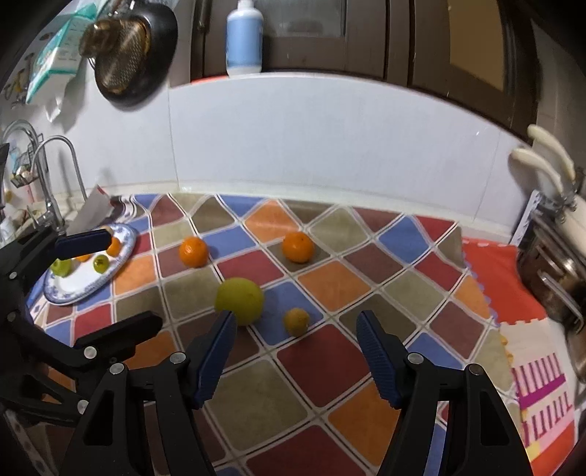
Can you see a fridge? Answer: Nope.
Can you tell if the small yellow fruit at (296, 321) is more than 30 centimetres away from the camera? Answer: Nope.
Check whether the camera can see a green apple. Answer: Yep.
